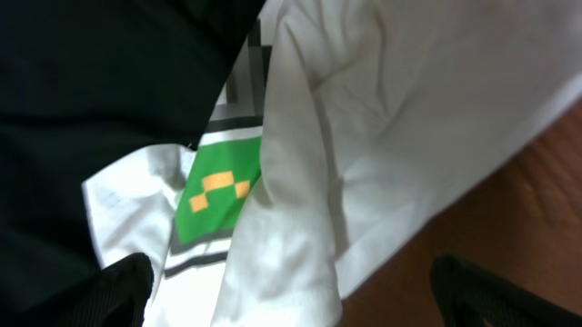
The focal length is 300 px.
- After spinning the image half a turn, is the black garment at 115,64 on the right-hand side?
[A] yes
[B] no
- A
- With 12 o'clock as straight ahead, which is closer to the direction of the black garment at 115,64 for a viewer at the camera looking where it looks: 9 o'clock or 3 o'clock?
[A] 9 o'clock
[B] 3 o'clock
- A
